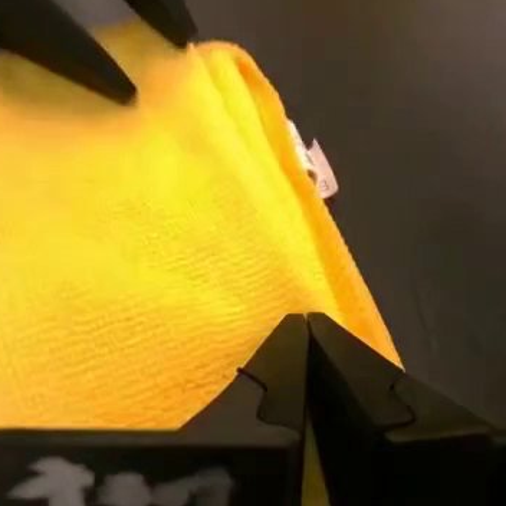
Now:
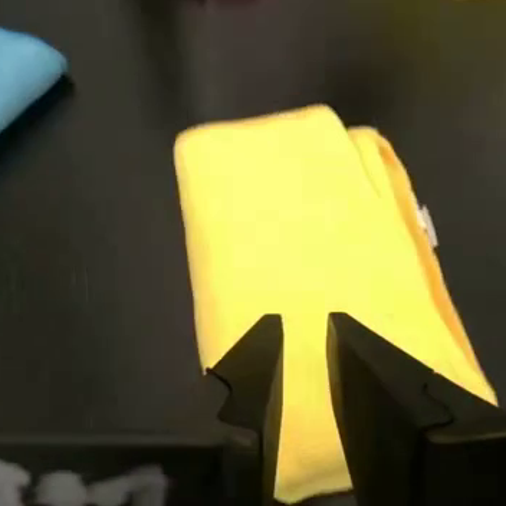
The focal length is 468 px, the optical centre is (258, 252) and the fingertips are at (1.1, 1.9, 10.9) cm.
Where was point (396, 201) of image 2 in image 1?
[266, 139]
